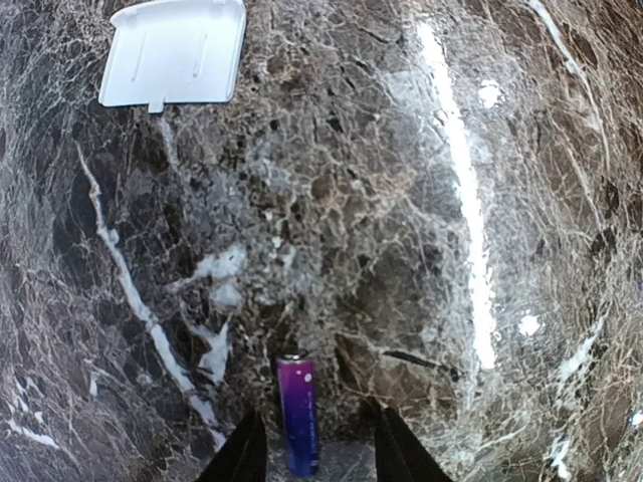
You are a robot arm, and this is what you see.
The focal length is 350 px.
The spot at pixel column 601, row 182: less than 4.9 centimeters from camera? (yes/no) no
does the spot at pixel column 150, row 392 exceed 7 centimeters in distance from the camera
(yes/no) yes
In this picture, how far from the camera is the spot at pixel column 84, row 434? 10.6 centimeters
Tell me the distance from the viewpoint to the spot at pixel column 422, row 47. 9.0 centimeters
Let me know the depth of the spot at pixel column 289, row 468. 9.8 centimeters
